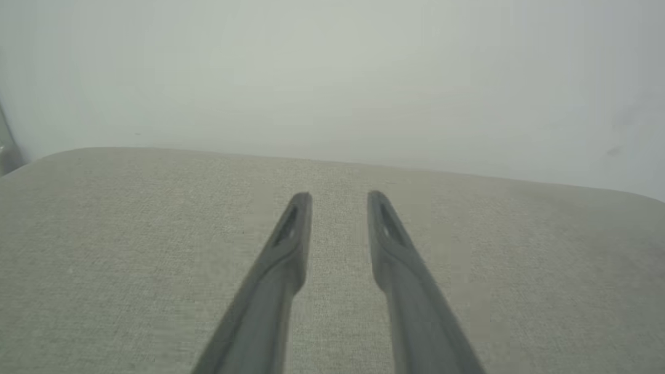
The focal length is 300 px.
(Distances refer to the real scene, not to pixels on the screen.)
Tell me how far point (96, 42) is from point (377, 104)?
549mm

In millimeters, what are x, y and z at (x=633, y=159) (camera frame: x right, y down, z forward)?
(782, -71, 715)

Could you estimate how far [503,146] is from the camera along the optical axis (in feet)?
2.262

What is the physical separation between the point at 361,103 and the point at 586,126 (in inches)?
21.32

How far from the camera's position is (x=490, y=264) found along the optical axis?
29.8 centimetres

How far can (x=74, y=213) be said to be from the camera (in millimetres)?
311

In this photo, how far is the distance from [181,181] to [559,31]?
0.730 m

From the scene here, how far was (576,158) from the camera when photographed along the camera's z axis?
71.1 cm

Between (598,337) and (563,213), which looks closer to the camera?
(598,337)

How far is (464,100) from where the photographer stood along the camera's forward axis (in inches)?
24.83

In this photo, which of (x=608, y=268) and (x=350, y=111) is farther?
(x=350, y=111)

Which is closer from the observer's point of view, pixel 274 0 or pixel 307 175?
pixel 307 175

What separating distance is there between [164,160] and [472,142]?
0.615 m

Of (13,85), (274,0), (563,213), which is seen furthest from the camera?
(13,85)

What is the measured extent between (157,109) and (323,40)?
373 millimetres

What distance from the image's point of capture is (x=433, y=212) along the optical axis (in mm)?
368

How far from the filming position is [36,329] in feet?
0.677

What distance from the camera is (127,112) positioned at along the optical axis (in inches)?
25.53

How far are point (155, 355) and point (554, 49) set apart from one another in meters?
0.787

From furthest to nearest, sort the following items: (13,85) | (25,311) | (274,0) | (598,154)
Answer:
(598,154)
(13,85)
(274,0)
(25,311)

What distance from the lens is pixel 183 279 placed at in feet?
0.825

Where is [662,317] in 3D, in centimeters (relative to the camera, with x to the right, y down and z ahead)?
(31.3, 12.5, 25.7)

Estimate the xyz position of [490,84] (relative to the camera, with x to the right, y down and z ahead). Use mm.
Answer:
(334, -218, 613)
